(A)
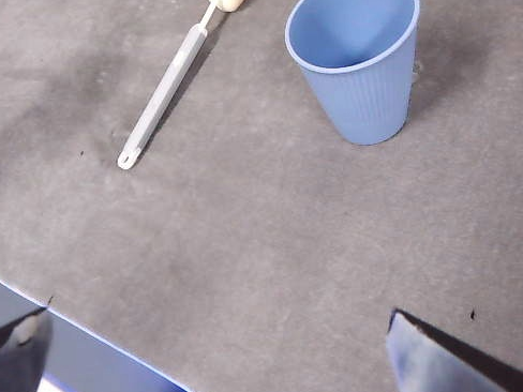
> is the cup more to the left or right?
right
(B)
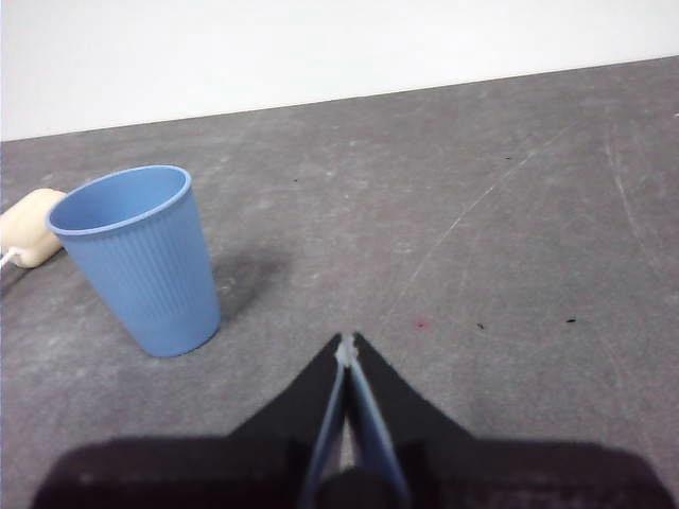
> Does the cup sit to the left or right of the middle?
left
